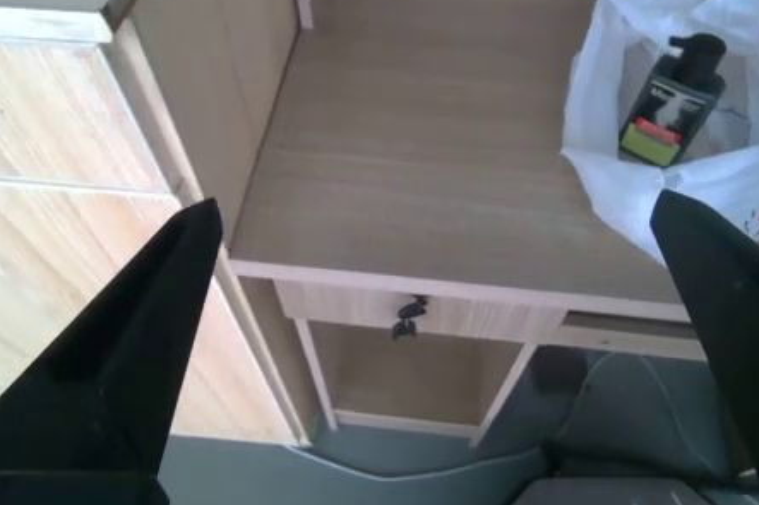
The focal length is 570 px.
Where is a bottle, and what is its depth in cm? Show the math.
Position in the image: (684, 84)
Edges: (646, 79), (709, 114)
Size in the image = √((709 − 646)² + (114 − 79)²) = 72 px
Real size ≈ 6.2 cm
Depth = focal length × real size / size in the image = 570 × 6.2 / 72 = 49.1 cm
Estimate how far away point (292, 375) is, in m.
0.819
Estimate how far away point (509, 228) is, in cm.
52.3
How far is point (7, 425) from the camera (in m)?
0.074
